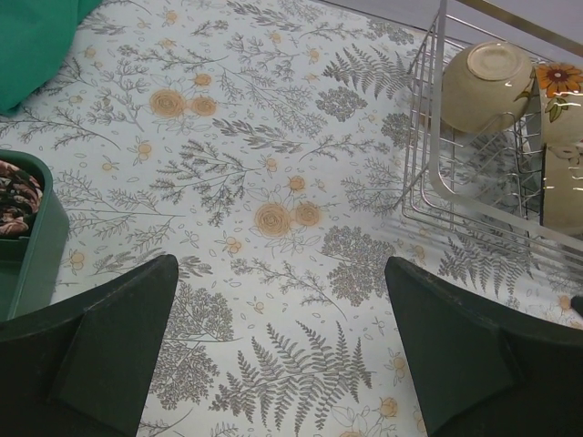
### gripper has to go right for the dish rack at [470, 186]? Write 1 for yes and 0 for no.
1

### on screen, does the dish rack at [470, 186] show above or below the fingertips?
above

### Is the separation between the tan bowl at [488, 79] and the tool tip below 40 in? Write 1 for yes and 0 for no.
1

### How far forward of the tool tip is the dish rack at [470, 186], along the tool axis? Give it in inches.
10.4

